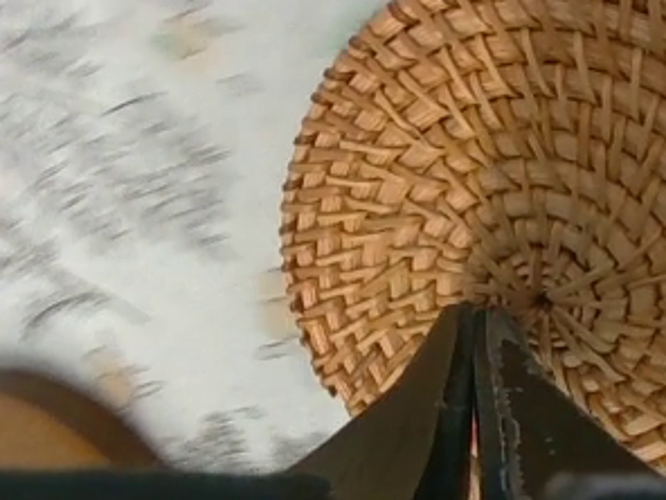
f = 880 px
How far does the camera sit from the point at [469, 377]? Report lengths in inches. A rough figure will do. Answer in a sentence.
The distance between the lens and the point at [469, 377] is 4 inches.
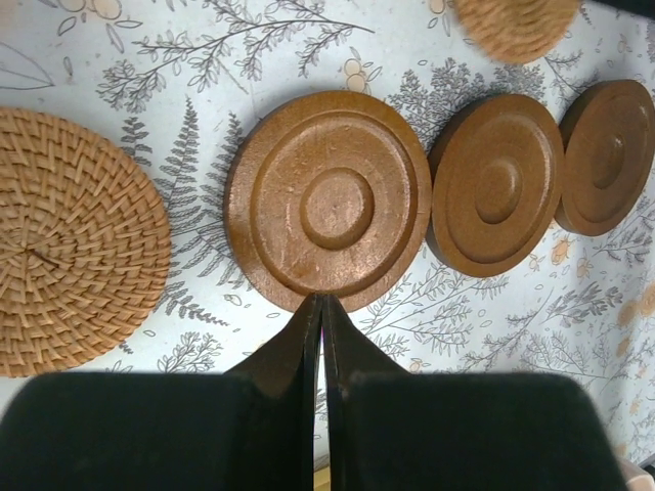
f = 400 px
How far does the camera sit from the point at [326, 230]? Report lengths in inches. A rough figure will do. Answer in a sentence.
The distance between the lens and the point at [326, 230] is 8 inches.
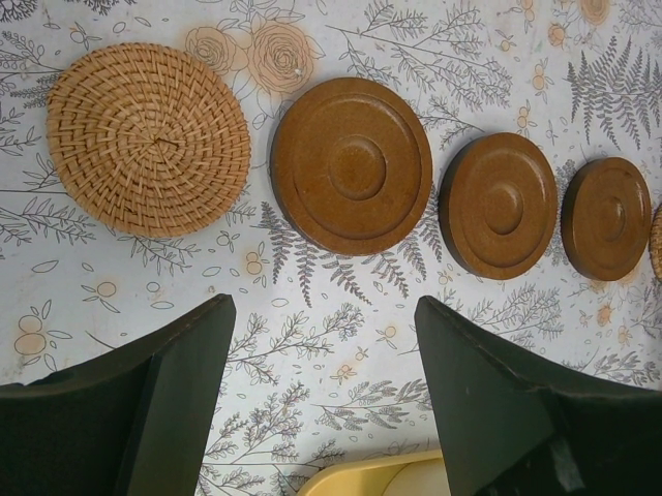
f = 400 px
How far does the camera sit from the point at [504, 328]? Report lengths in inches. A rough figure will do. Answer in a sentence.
The distance between the lens and the point at [504, 328] is 13 inches.
